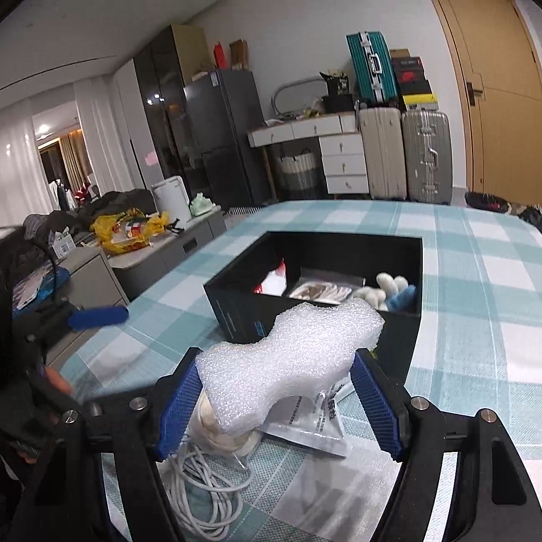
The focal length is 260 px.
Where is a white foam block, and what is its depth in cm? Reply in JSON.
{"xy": [307, 352], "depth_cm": 10.7}
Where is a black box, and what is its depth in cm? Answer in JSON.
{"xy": [246, 315], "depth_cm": 21.4}
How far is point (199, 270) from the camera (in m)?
0.422
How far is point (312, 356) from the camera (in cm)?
10.6
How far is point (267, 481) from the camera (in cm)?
13.6
